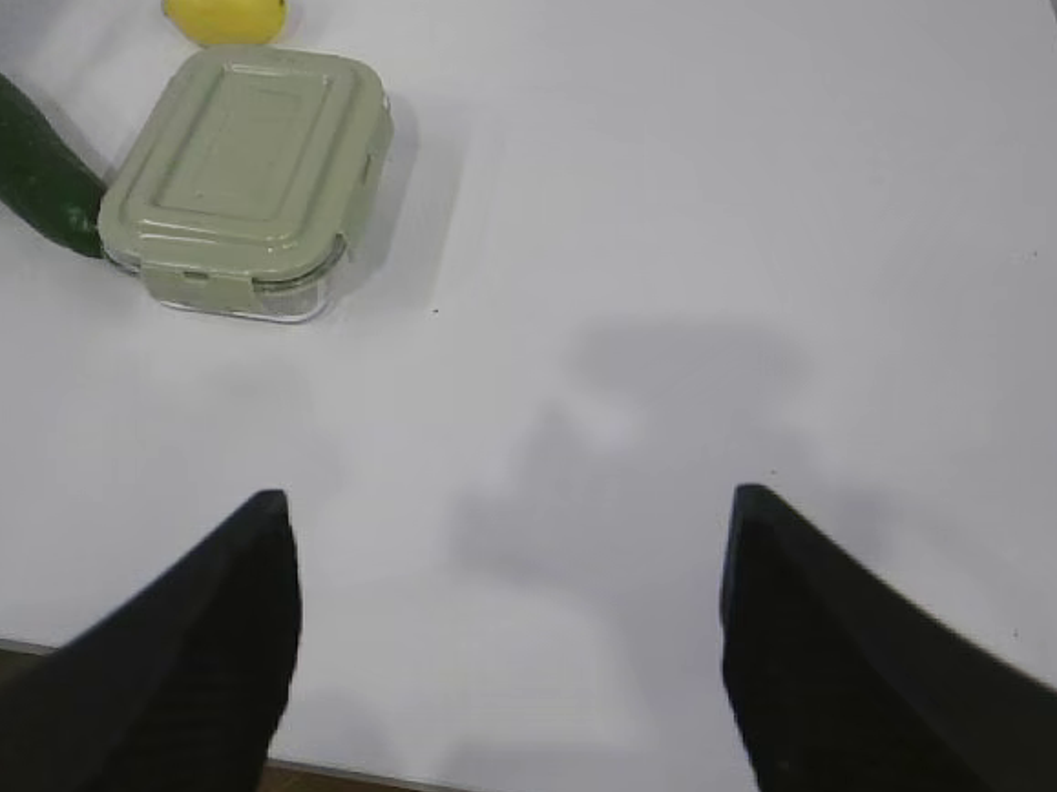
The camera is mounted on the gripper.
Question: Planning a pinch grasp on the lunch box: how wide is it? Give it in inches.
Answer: Approximately 4.3 in

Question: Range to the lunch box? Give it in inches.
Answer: Approximately 14.9 in

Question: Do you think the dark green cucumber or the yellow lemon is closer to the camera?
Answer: The dark green cucumber

